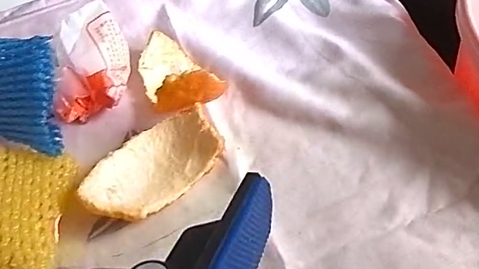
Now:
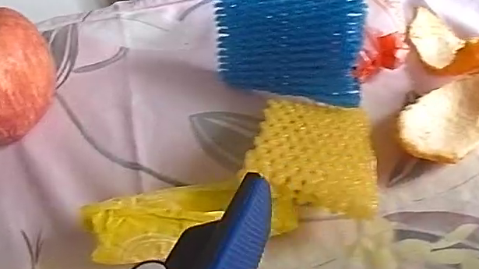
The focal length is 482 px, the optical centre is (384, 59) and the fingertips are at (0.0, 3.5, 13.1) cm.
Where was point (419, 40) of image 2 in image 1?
[147, 71]
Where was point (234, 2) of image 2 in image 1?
out of view
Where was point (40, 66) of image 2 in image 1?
out of view
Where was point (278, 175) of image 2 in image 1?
out of view
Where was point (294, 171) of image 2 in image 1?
out of view
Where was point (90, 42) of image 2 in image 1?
out of view
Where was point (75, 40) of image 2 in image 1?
out of view
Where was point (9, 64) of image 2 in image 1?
out of view
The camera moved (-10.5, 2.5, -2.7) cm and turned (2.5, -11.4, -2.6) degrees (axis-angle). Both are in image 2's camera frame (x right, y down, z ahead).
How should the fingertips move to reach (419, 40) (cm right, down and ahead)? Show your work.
Same point in image 1: (147, 71)
Lens distortion: too large to triangulate
Depth by eye ~ 30.1 cm
Right of the camera = (x - centre x) * depth / focal length = (419 - 384) * 30.1 / 482 = 2.2 cm
Down from the camera = (y - centre y) * depth / focal length = (40 - 59) * 30.1 / 482 = -1.2 cm
Offset = (right, down, depth) - fingertips = (2.2, -1.2, 30.1) - (0.0, 3.5, 13.1) = (2.2, -4.7, 17.0) cm
Would closing now pinch that exact spot? no
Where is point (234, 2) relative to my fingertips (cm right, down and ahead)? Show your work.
Same point in image 1: out of view, so can't triangulate
Depth by eye ~ 25.3 cm
Right of the camera ~ -8.2 cm
Down from the camera ~ -3.1 cm
Offset = (right, down, depth) - fingertips = (-8.2, -3.1, 25.3) - (0.0, 3.5, 13.1) = (-8.2, -6.6, 12.2) cm
Would closing now pinch that exact spot? no
